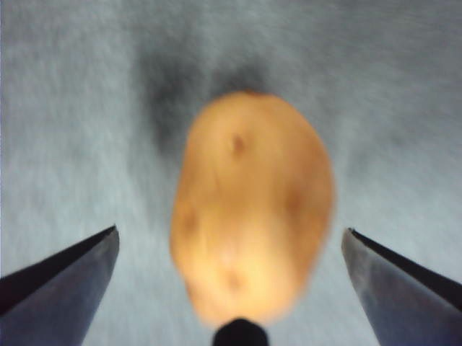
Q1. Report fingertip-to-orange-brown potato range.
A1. 2.8 centimeters

